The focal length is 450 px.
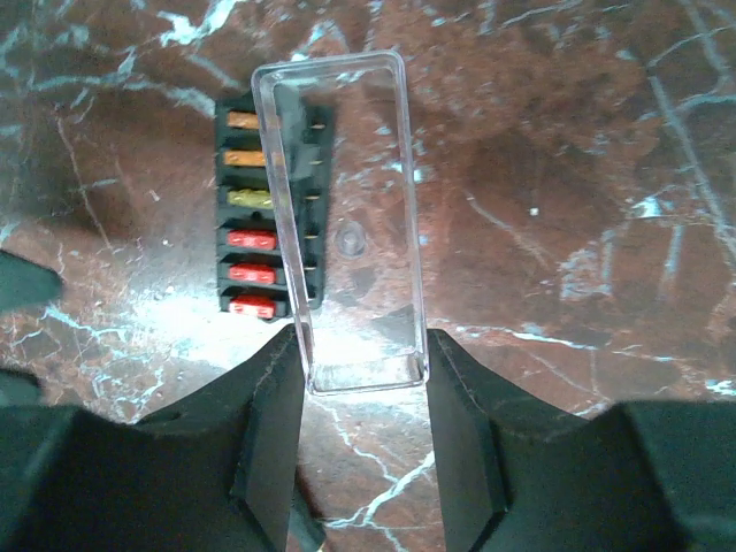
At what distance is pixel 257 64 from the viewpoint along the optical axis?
19.6 cm

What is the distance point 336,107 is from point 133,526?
0.186 meters

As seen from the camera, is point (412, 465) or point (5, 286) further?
point (412, 465)

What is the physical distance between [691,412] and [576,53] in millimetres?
195

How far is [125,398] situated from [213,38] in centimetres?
19.4

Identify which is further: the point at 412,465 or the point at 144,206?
the point at 412,465

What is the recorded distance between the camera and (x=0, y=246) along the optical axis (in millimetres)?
229

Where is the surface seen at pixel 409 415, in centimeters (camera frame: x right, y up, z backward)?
(2.1, -7.4, -24.4)

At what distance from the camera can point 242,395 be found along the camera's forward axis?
0.283ft

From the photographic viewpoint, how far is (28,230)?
22.6 centimetres

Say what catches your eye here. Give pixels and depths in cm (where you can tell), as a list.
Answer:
- marble table (598, 173): 20.1 cm
- cover (346, 220)
- fuse box (247, 207): 18.3 cm

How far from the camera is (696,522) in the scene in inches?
1.15

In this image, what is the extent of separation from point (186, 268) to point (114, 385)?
0.281ft

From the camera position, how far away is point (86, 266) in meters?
0.230

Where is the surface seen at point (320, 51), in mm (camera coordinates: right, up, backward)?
(-22, 98, -193)

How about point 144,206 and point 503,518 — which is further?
point 144,206

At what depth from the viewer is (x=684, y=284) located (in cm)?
21.3

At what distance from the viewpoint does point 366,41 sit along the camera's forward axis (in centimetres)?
19.1
